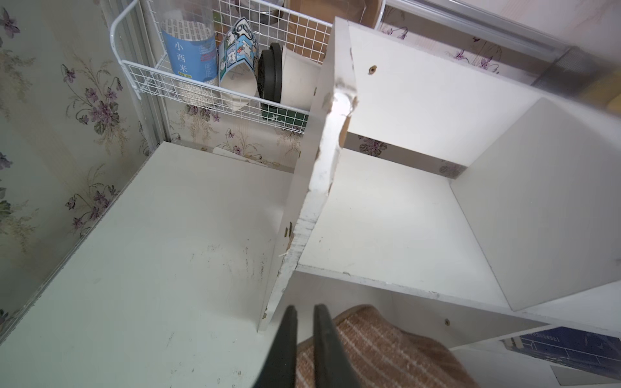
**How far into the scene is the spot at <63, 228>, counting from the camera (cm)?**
Depth: 37.0 centimetres.

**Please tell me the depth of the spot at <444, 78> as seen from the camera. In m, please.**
0.186 metres from the camera.

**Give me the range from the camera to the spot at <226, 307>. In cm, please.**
The depth is 35.0 centimetres.

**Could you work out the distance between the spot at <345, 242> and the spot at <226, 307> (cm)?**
Just about 27.1 centimetres.

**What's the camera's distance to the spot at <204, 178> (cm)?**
It's 49.6 centimetres away.

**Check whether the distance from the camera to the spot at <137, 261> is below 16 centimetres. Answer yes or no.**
No.

